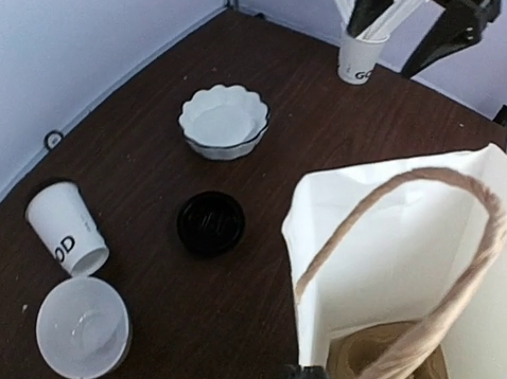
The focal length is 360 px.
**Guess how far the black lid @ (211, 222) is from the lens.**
About 46cm

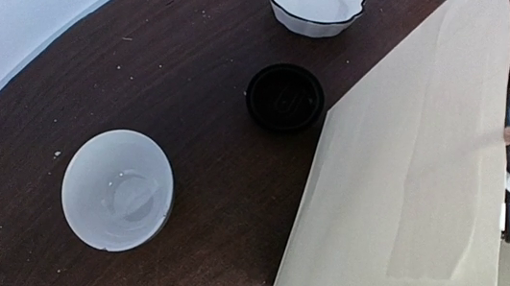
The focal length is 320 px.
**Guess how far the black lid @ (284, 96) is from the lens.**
About 38cm

